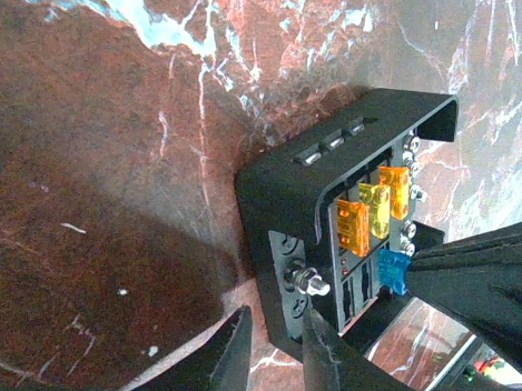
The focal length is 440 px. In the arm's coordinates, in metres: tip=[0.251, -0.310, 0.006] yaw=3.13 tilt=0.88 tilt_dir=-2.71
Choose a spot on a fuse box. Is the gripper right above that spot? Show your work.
Fuse box: at (344, 171)
Spot straight below the gripper: (239, 300)
Error right in the picture ≈ 0.014 m
Error up in the picture ≈ 0.051 m
Picture right, in the arm's axes = (cos(yaw), sin(yaw)) = (cos(3.13), sin(3.13)) = (-1.000, 0.012)
Picture up, in the arm's axes = (-sin(yaw), cos(yaw)) = (-0.012, -1.000)
Move = error right * picture right + error up * picture up = 0.014 * (-1.000, 0.012) + 0.051 * (-0.012, -1.000) = (-0.015, -0.051) m
Target = tip + move = (0.251, -0.310) + (-0.015, -0.051) = (0.236, -0.361) m
Distance to move = sqrt((-0.015)^2 + (-0.051)^2) = 0.053 m
Lined up (within 0.02 m)? 0.053 >= 0.02, so no
